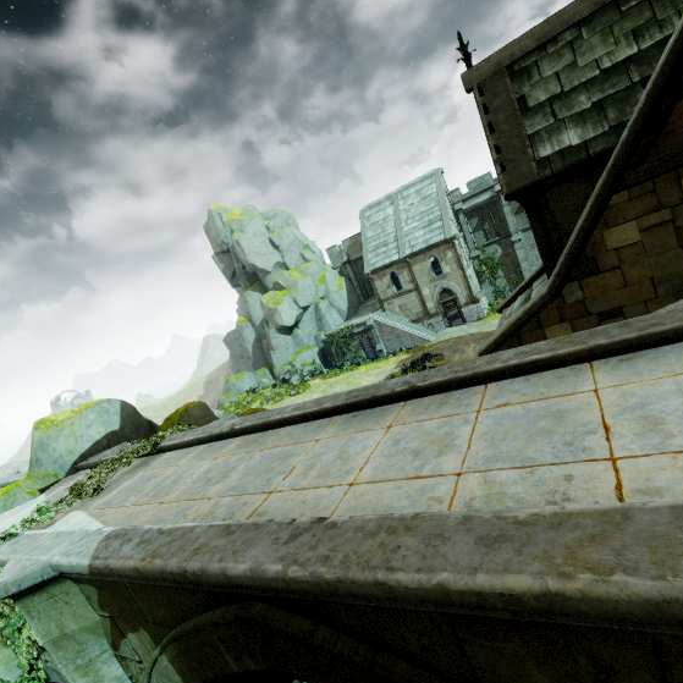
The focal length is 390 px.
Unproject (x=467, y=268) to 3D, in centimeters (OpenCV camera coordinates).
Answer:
(1104, -640, 3417)

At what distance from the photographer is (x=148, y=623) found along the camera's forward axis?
5.10m

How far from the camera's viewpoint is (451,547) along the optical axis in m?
2.64

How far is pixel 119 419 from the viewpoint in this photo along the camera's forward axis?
1363 centimetres

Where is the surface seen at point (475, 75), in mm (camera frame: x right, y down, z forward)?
(3271, -6464, 9572)

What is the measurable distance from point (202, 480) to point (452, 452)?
4.57 m

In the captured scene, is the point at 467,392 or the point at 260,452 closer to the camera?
the point at 467,392

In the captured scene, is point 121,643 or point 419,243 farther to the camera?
point 419,243

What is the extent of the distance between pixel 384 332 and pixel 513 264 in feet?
43.6

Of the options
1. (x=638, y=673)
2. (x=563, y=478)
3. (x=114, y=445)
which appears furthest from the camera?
(x=114, y=445)

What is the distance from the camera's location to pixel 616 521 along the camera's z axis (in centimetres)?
229

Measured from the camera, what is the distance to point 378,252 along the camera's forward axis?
3681cm

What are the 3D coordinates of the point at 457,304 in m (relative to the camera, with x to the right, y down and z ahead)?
(10.81, -3.38, 36.21)

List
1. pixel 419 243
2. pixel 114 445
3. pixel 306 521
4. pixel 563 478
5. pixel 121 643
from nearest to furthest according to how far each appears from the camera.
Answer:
pixel 563 478
pixel 306 521
pixel 121 643
pixel 114 445
pixel 419 243

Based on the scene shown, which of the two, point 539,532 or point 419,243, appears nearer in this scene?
point 539,532

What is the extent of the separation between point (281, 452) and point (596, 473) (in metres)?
4.60

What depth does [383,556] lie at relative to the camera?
284 cm

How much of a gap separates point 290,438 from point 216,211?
47.1 m

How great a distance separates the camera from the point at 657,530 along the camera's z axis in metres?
2.12

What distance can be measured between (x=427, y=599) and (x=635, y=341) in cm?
390

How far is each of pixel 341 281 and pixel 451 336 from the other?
47.7 ft

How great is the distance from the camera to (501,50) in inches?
362

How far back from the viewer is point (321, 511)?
4217 millimetres
